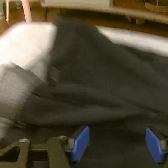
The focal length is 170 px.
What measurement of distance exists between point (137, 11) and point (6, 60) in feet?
3.638

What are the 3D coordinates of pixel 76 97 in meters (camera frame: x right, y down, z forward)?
(-0.009, 0.015, 0.202)

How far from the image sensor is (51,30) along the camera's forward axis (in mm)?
375

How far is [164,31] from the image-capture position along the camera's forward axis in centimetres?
124.8

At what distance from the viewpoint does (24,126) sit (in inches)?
7.34

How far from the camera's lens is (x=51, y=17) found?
153.8 cm

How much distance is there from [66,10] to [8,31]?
136.9 cm

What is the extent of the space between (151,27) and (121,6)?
0.311m

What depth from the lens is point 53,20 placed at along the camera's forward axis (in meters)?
1.500

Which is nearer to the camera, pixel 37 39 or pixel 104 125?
pixel 104 125

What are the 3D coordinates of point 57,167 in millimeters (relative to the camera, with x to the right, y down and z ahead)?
(-13, 37, 72)

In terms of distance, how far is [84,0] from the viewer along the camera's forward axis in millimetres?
1263

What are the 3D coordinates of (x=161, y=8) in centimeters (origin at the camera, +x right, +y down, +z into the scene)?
(53.6, -56.2, 108.7)

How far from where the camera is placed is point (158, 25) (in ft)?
4.338

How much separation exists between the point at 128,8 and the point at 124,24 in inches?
7.10

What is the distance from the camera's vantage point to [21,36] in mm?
368

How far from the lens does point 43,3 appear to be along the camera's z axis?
1.429 m

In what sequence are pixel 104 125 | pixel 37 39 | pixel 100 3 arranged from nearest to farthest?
pixel 104 125
pixel 37 39
pixel 100 3

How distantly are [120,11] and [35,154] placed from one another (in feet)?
4.259

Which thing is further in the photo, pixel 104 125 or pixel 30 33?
pixel 30 33

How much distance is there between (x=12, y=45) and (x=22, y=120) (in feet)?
0.715

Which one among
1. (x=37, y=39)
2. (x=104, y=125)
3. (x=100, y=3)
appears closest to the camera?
(x=104, y=125)
